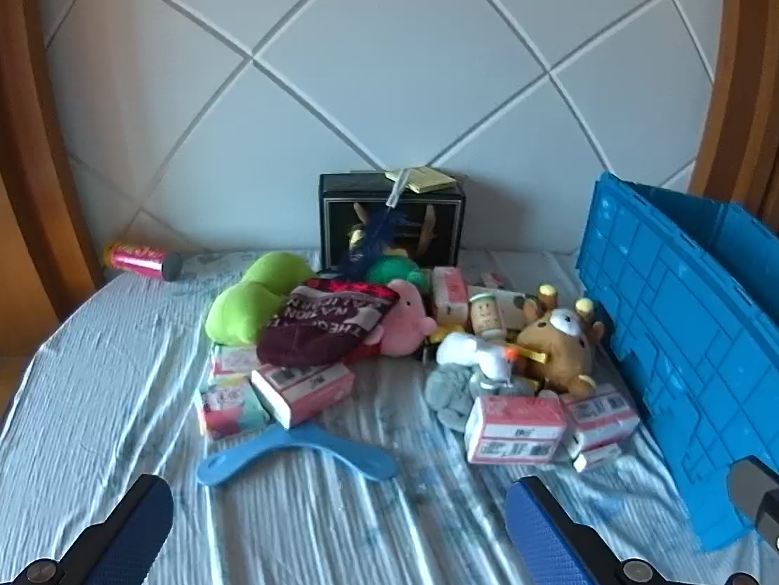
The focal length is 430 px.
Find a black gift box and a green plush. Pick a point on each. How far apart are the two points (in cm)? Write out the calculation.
Black gift box: pixel (342, 194), depth ≈ 77.1 cm
Green plush: pixel (244, 309), depth ≈ 65.7 cm
Offset in the image plane ≈ 27.4 cm
Depth offset = 77.1 - 65.7 = 11.4 cm
Distance = sqrt(offset in the image plane^2 + depth offset^2) = sqrt(27.4^2 + 11.4^2) = 29.7 cm
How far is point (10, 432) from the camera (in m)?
0.59
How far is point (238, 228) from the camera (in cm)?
94.9
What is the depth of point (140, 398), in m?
0.65
